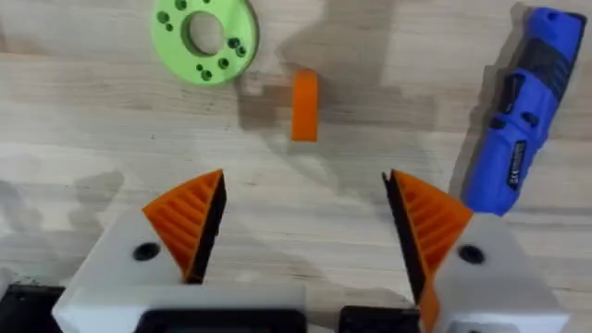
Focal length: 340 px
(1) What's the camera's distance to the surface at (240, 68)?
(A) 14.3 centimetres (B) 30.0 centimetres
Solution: B
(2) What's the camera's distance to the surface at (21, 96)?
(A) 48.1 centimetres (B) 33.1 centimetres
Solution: B
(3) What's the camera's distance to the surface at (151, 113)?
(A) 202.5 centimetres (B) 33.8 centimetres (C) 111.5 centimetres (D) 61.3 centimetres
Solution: B
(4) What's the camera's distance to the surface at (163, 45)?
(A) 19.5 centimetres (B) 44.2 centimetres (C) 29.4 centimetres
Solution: C
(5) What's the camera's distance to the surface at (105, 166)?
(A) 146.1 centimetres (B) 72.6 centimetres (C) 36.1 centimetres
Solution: C
